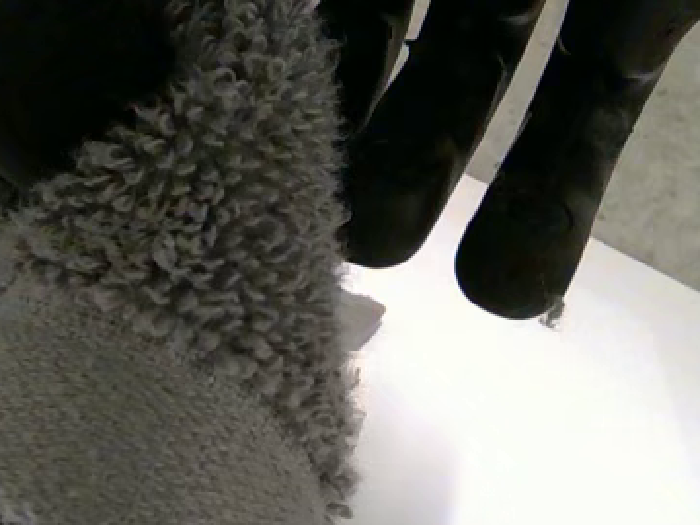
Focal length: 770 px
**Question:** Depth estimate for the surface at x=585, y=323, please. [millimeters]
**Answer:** 491 mm

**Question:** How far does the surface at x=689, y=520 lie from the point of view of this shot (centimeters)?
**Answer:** 32.7 cm

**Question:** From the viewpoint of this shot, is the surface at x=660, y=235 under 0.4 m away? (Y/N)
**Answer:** N

